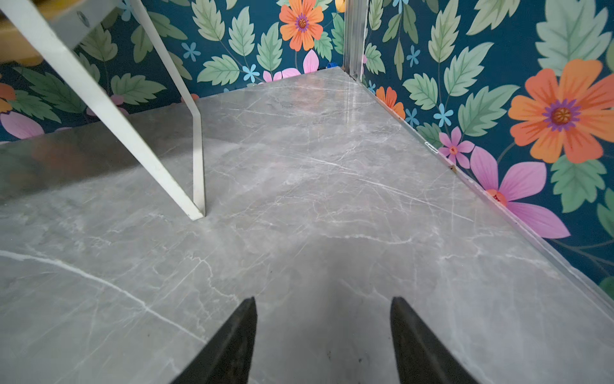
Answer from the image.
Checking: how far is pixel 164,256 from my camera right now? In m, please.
0.202 m or so.

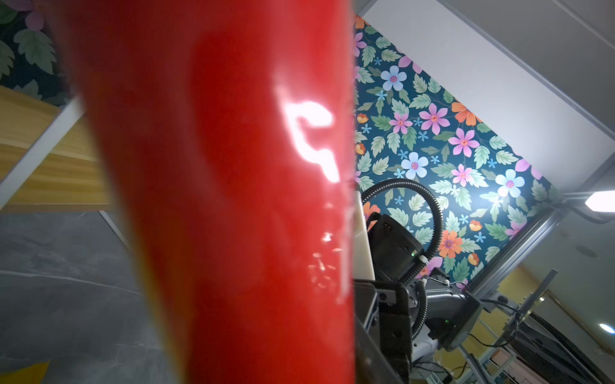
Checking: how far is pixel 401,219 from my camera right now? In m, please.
0.732 m or so.

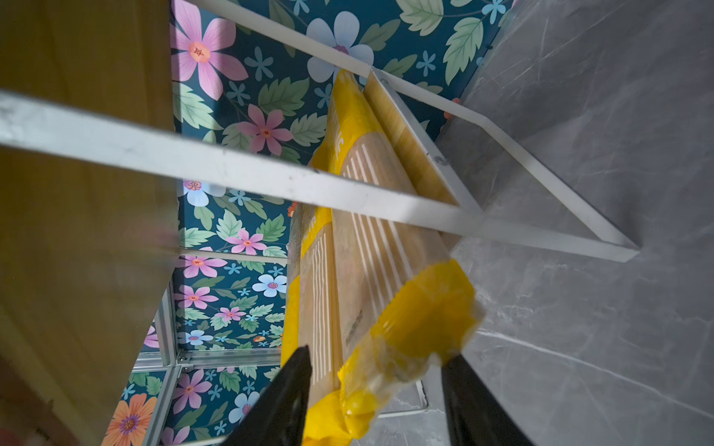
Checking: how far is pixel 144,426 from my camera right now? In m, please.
0.626 m or so.

